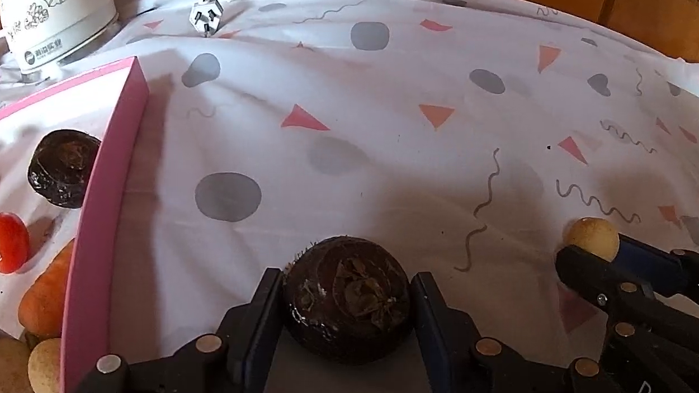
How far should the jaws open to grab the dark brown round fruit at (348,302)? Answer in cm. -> 3.9 cm
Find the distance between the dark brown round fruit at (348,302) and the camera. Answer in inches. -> 4.0 in
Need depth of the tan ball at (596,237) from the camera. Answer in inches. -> 4.9 in
